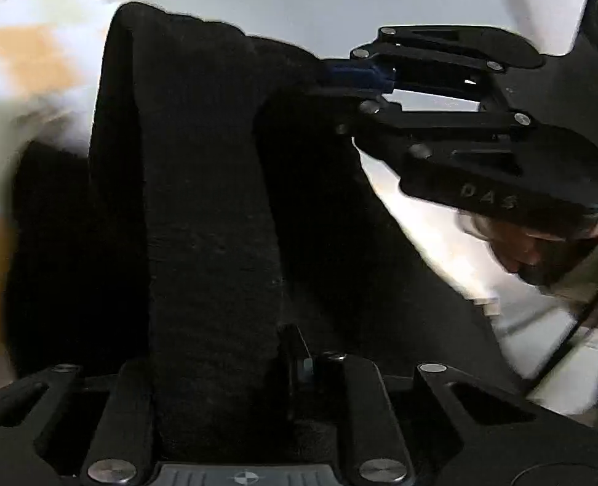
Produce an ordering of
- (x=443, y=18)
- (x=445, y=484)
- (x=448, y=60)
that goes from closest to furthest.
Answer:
(x=445, y=484)
(x=448, y=60)
(x=443, y=18)

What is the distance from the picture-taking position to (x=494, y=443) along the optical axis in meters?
0.068

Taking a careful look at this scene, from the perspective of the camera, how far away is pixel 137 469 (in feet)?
0.201

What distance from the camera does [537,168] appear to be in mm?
158

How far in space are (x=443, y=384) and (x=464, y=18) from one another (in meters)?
0.465

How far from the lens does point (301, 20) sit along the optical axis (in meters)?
0.416

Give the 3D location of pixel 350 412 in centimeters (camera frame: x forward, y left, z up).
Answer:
(8.0, -1.0, -3.1)

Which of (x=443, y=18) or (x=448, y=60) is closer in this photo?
(x=448, y=60)

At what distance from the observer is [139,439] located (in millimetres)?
69

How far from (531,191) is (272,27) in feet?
1.133

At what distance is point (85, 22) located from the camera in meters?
0.299

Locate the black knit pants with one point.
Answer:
[192,191]

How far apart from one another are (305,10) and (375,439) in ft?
1.390

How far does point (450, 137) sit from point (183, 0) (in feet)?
1.053

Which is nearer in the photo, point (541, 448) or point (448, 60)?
point (541, 448)

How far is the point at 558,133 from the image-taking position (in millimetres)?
167

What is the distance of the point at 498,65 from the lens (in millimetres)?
192

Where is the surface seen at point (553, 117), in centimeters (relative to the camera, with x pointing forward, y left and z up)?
(17.1, -11.2, 5.2)
